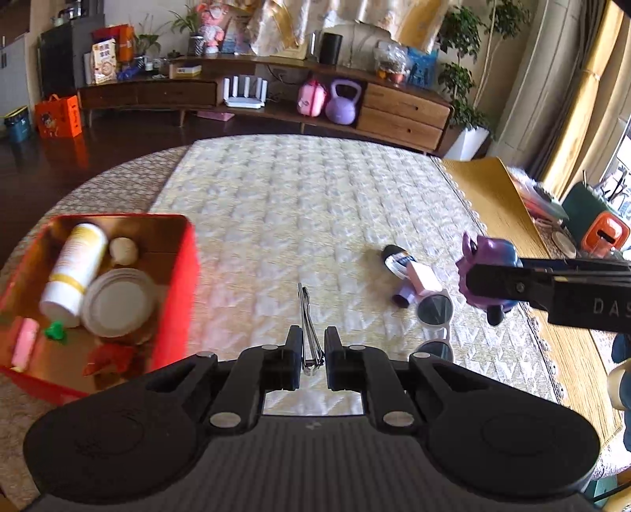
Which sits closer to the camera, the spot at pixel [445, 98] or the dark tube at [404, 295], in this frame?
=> The dark tube at [404, 295].
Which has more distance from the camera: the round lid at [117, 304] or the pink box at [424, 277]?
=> The pink box.
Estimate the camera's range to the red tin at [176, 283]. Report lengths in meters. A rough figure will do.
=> 0.21 meters.
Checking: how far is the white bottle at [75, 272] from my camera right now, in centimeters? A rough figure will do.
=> 21 centimeters.
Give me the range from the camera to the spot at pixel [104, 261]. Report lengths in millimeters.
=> 269 millimeters.
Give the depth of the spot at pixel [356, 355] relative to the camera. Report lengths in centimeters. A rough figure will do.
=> 10 centimeters.
